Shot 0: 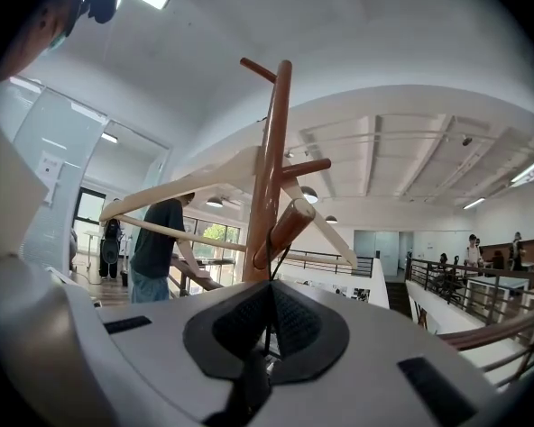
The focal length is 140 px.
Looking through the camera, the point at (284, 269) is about 21 ft away.
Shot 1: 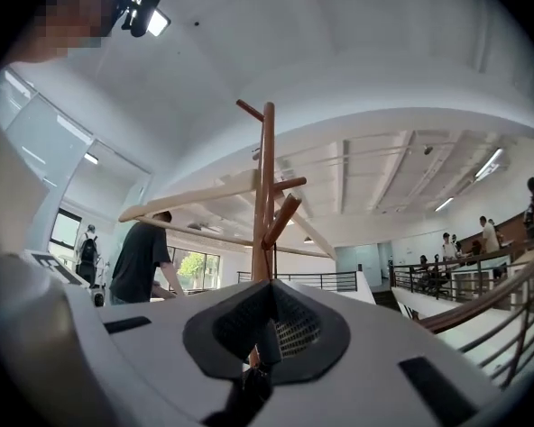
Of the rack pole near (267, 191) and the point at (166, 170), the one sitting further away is the point at (166, 170).
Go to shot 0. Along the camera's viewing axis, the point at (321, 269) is 19 ft out.
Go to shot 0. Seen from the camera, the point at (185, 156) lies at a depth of 5 ft.
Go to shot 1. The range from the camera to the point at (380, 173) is 10 ft.
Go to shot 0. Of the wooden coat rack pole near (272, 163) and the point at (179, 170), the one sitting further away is the point at (179, 170).
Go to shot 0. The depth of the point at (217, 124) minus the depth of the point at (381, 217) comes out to -10 ft.
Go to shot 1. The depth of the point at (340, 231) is 18 ft.
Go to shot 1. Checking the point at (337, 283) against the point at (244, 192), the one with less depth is the point at (244, 192).
